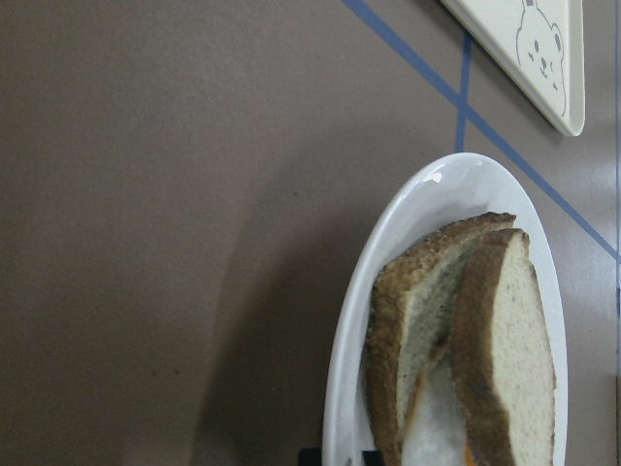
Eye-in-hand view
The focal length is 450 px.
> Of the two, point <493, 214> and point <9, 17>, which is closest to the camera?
point <9, 17>
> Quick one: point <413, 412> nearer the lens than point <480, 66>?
Yep.
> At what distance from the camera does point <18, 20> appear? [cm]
11.8
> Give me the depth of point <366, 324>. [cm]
16.5
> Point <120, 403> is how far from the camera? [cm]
13.0
